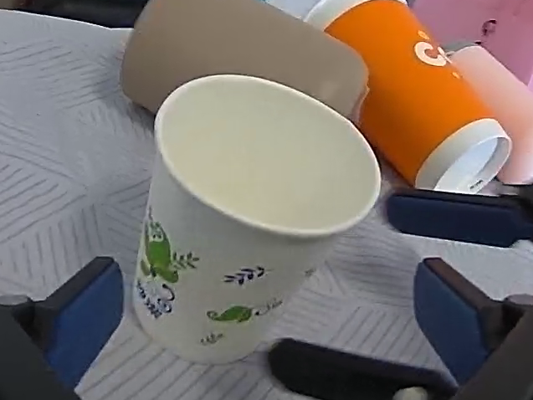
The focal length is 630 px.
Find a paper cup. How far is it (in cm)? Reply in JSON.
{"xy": [261, 174], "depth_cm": 17.2}
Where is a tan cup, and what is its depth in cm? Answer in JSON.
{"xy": [201, 27], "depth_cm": 27.6}
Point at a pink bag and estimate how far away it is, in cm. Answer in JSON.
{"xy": [503, 7], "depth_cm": 96.8}
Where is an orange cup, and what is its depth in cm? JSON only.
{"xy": [423, 117], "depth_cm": 32.9}
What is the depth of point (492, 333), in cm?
10.7
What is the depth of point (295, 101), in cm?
20.3
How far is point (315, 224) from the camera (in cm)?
16.3
